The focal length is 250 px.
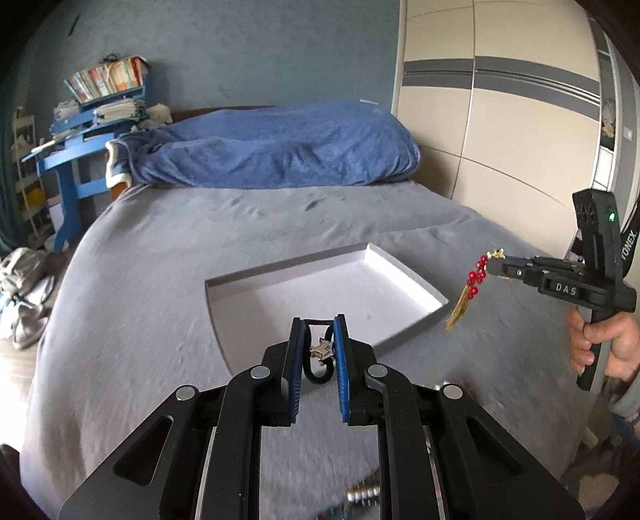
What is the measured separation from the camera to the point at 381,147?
3.218 feet

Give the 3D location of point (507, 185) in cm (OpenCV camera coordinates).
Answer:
(107.7, -45.4, 106.1)

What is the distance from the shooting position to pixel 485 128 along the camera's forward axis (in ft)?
3.564

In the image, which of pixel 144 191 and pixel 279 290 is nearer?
pixel 279 290

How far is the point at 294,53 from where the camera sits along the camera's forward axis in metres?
1.263

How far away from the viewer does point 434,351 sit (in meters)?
0.285

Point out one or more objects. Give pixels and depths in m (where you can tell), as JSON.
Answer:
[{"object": "shallow white tray", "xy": [224, 285], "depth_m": 0.334}, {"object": "wardrobe", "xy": [500, 120], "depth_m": 0.967}, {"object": "silver star charm", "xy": [321, 349], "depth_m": 0.112}, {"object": "red beads", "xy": [476, 276]}, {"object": "blue blanket", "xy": [272, 148], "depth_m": 0.909}]

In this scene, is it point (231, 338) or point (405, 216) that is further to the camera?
point (405, 216)

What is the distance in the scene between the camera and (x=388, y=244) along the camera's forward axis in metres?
0.541

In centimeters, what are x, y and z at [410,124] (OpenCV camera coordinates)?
(74.2, -115.1, 169.9)

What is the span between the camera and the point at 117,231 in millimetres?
448

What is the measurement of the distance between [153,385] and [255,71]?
5.954 feet

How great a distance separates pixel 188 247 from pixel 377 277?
0.374m

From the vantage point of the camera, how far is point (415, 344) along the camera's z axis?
295mm

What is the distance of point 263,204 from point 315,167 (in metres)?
0.387

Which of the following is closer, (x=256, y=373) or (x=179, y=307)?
(x=256, y=373)

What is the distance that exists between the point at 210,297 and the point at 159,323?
85 millimetres

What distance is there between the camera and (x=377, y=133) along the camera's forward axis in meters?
0.992
